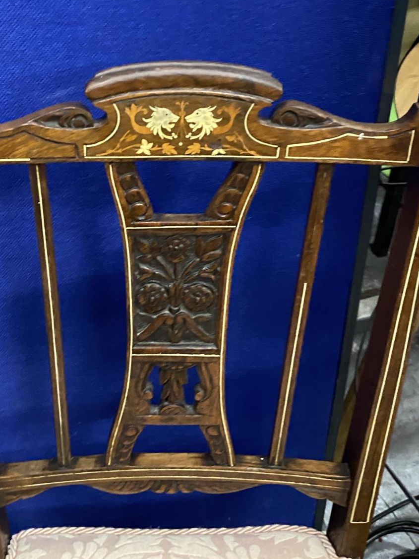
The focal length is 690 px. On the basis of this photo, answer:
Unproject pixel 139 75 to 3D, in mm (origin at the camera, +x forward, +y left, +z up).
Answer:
(567, 58, 170)

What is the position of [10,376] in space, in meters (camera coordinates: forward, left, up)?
(0.93, 0.27, -0.13)

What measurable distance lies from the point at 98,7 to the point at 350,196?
389 mm

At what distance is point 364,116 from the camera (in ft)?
2.71

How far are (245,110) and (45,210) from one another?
0.69ft

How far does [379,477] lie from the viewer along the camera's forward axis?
0.80 m

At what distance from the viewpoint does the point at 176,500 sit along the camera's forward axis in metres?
1.17

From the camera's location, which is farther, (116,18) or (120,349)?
(120,349)

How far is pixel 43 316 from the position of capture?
892 mm

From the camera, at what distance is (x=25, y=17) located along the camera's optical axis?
0.67 m

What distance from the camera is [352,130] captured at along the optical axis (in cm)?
62

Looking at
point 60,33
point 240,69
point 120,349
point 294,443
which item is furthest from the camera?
point 294,443

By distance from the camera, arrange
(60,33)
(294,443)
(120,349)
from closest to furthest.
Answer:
(60,33)
(120,349)
(294,443)

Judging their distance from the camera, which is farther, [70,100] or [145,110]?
[70,100]

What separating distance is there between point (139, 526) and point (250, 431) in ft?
0.86

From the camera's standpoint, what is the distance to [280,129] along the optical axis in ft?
2.00

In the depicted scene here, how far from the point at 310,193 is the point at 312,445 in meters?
0.47

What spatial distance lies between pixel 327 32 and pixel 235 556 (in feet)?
1.99

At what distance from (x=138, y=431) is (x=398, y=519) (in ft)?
2.90

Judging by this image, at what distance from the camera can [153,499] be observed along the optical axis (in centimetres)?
115

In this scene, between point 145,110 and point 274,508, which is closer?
point 145,110

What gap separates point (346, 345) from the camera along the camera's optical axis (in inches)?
40.8

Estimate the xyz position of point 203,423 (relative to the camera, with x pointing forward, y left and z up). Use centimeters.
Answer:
(79, 1, -16)
